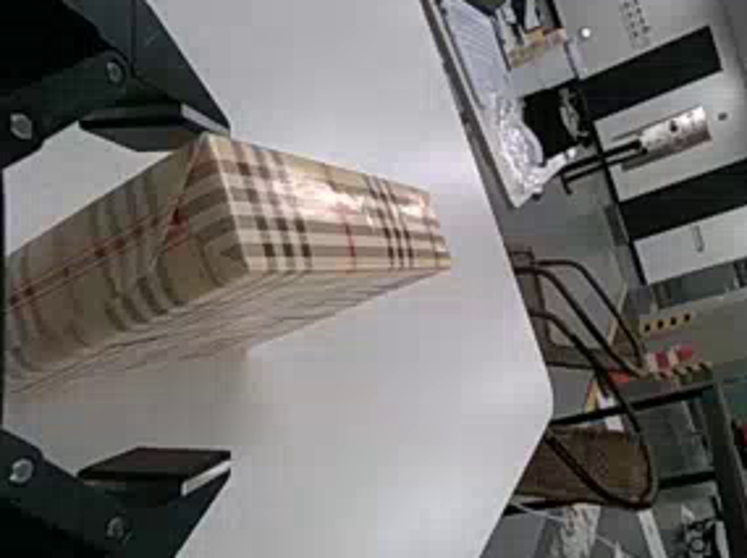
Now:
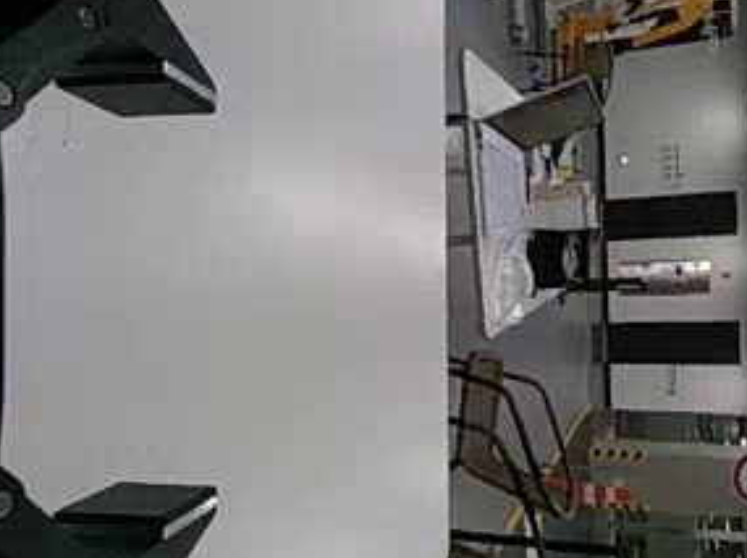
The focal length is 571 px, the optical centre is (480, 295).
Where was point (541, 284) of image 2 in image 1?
[548, 152]
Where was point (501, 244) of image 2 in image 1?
[498, 111]
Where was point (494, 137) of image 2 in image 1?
[454, 1]
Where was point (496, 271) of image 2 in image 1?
[502, 139]
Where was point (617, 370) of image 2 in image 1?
[641, 245]
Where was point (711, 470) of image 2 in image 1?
out of view
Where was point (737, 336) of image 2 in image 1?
out of view
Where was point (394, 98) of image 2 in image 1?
out of view
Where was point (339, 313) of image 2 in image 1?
[366, 143]
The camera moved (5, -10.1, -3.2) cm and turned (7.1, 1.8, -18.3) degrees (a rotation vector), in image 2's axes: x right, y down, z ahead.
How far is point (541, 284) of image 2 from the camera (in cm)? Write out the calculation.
In image 1: (548, 152)
Lens distortion: small
Corrected for the turn = (548, 152) rotated by (-7.1, -1.8, 18.3) degrees = (558, 249)
Parallax in y = 249 − 284 = -35 px
Pixels from centre = 249 − 295 = -46 px
Depth = (focal length × move down − pixels from centre × move ahead) / parallax = (571 × (-10.1) − (-46) × (-3.2)) / (-35) = (-5767.1 − 147.2) / (-35) = -5914.3 / (-35) = 169.0 cm
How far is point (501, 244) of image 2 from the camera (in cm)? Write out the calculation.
In image 1: (498, 111)
Lens distortion: small
Corrected for the turn = (498, 111) rotated by (-7.1, -1.8, 18.3) degrees = (524, 197)
Parallax in y = 197 − 244 = -47 px
Pixels from centre = 197 − 295 = -98 px
Depth = (focal length × move down − pixels from centre × move ahead) / parallax = (571 × (-10.1) − (-98) × (-3.2)) / (-47) = (-5767.1 − 313.6) / (-47) = -6080.7 / (-47) = 129.4 cm
